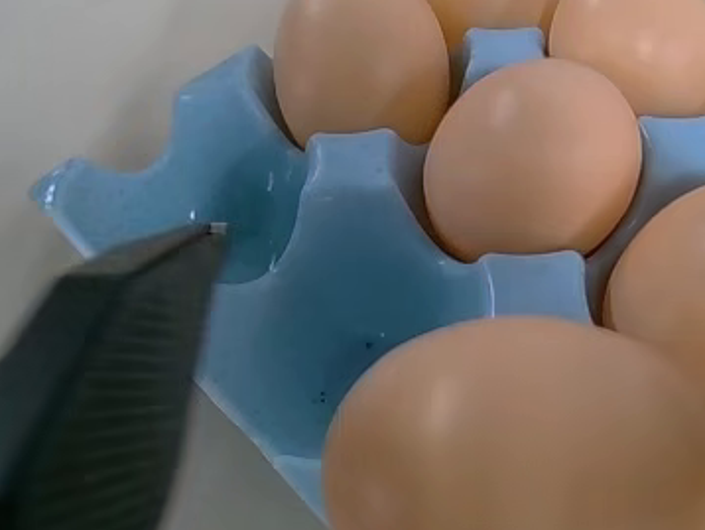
**How far off is the egg at (532,513) from the spot at (467,58) (inches)?**
4.6 in

**From the camera, how far is the egg at (532,513) (inches)?**
3.4 in

**how far past the spot at (532,517) is the spot at (564,207), depth-wise
I need it in inches.**
2.2 in

